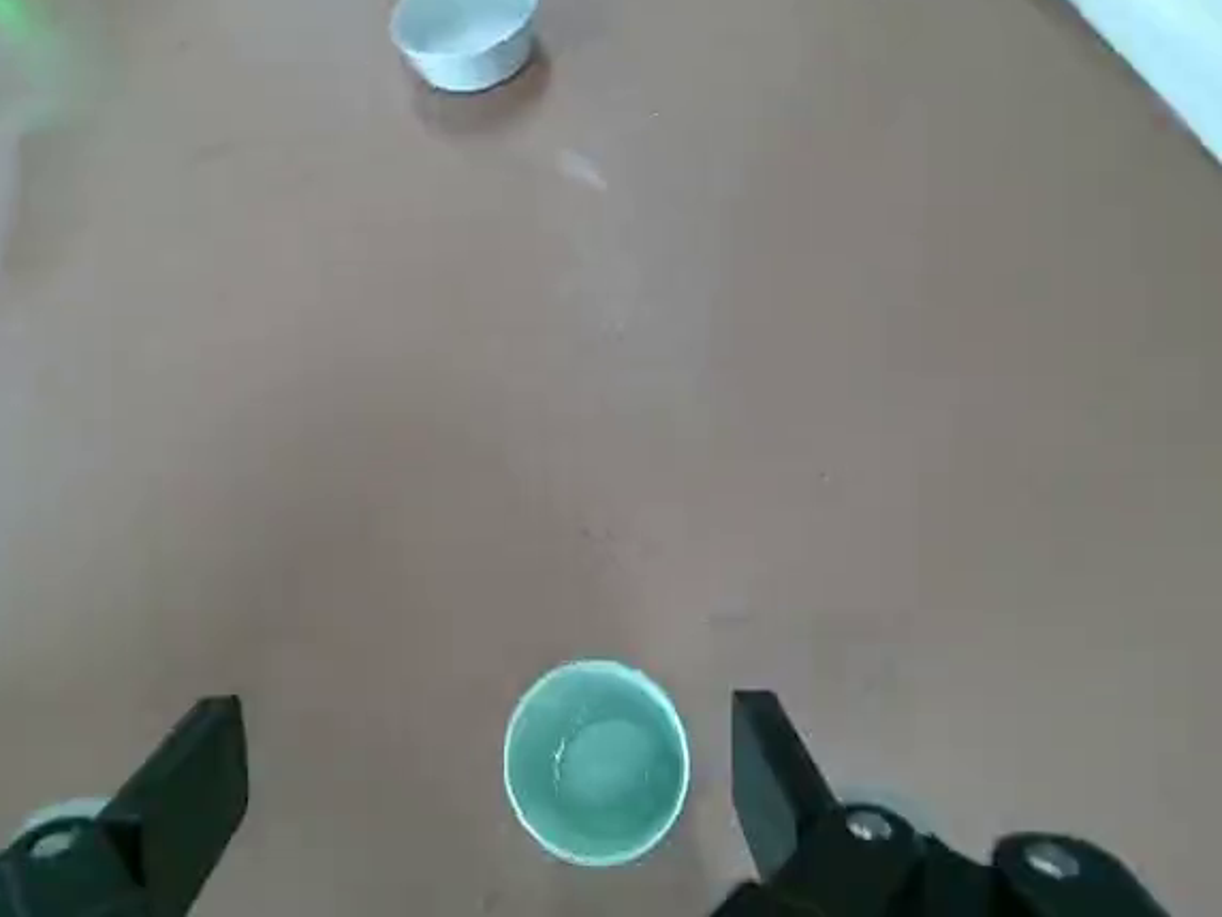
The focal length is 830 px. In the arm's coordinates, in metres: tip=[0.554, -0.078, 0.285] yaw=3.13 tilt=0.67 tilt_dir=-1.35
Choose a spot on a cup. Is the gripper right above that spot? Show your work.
Cup: at (597, 759)
Spot straight below the gripper: (628, 810)
Offset right in the image ~ -0.015 m
Offset up in the image ~ 0.024 m
Image right, in the arm's axes = (cos(yaw), sin(yaw)) = (cos(3.13), sin(3.13)) = (-1.000, 0.012)
Image up, in the arm's axes = (-sin(yaw), cos(yaw)) = (-0.012, -1.000)
Move = offset right * image right + offset up * image up = -0.015 * (-1.000, 0.012) + 0.024 * (-0.012, -1.000) = (0.015, -0.024) m
Target = tip + move = (0.554, -0.078) + (0.015, -0.024) = (0.569, -0.102) m
Length of the move = sqrt(0.015**2 + (-0.024)**2) = 0.028 m
Lined up (within 0.02 m)? 0.028 >= 0.02, so no
